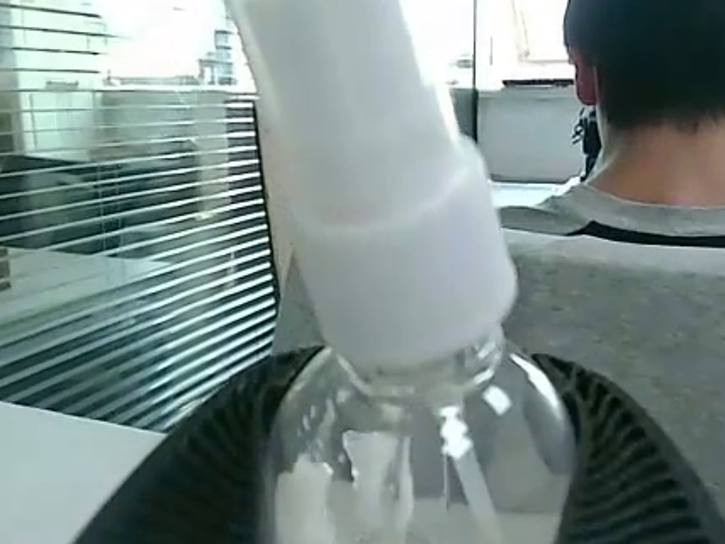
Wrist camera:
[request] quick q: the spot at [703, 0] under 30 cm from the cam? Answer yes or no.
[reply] no
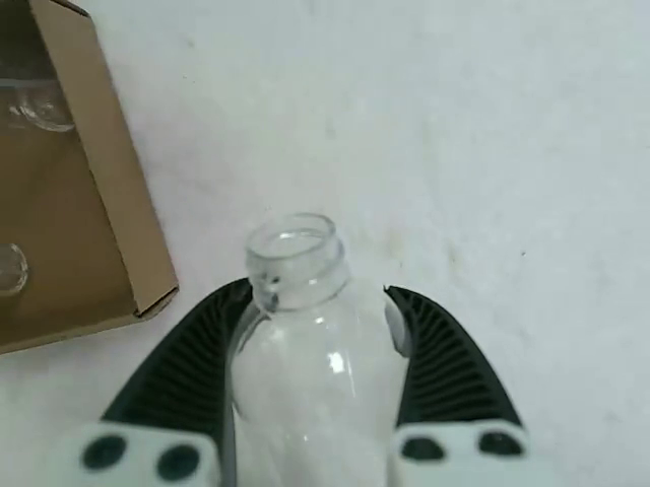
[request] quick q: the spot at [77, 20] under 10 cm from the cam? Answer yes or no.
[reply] no
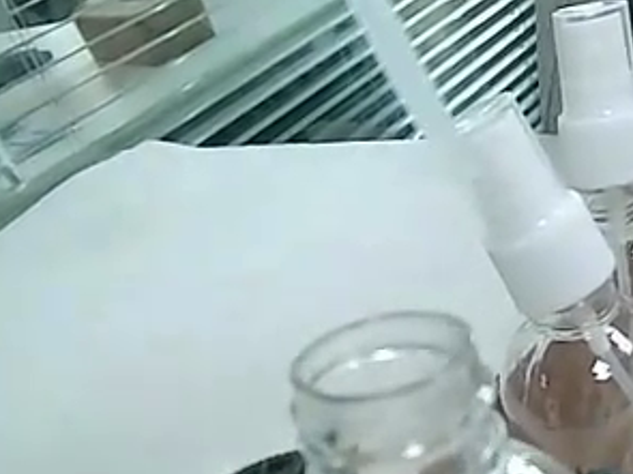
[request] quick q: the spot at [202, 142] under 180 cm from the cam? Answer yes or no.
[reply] yes
